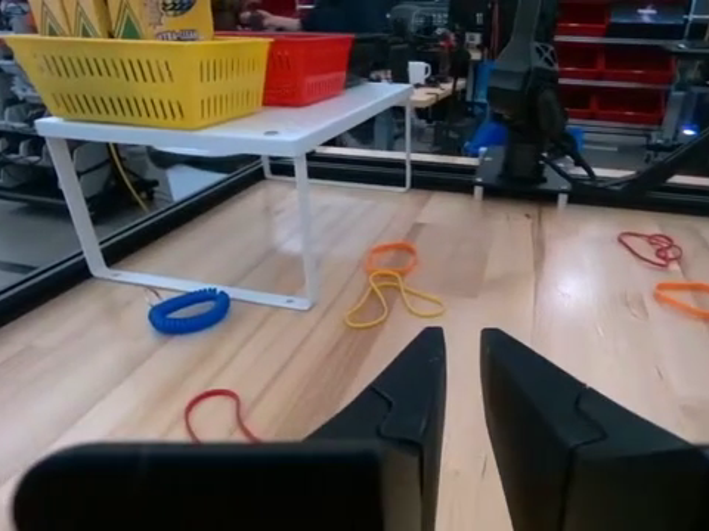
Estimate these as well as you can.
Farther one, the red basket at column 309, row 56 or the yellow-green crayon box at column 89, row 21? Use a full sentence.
Comparing the yellow-green crayon box at column 89, row 21 and the red basket at column 309, row 56, the more distant object is the red basket.
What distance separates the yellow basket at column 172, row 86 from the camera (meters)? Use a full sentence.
In camera coordinates, the yellow basket at column 172, row 86 has a depth of 0.312 m.
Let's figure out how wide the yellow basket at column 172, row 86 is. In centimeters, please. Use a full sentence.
The width across the yellow basket at column 172, row 86 works out to 5.8 cm.
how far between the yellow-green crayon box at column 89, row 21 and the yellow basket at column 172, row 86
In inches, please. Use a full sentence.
The vector from the yellow-green crayon box at column 89, row 21 to the yellow basket at column 172, row 86 has a length of 3.0 in.
